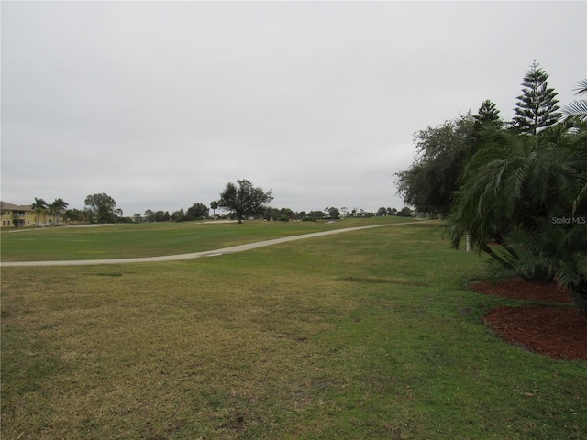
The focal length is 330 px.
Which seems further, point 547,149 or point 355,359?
point 547,149

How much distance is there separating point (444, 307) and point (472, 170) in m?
3.06

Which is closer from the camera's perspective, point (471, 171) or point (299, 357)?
point (299, 357)

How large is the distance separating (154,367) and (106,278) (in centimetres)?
675

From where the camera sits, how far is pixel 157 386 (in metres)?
3.57

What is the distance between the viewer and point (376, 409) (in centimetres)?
321

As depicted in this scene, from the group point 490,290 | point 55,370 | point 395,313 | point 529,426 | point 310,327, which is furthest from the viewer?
point 490,290

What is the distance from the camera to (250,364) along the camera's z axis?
4.16 meters

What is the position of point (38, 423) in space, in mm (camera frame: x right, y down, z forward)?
(-2269, 1811, 2984)

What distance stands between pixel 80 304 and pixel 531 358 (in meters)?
7.75

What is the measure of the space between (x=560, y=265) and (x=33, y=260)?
1748 cm

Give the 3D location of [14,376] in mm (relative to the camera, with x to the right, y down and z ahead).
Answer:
(-3151, 1764, 3777)

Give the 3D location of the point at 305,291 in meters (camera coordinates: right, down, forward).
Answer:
(0.32, 1.82, 8.59)

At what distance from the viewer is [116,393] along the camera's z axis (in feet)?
11.2

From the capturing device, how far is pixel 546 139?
6.70 m

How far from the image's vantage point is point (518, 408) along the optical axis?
325 centimetres

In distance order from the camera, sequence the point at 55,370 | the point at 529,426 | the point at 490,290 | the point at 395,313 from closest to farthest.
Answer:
1. the point at 529,426
2. the point at 55,370
3. the point at 395,313
4. the point at 490,290

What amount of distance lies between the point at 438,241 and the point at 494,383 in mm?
19586

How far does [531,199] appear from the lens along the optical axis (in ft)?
19.1

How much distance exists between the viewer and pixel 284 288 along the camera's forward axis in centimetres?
887

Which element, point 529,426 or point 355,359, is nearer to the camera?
point 529,426

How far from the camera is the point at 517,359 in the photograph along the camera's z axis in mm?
4434

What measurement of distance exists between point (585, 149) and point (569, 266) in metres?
2.13
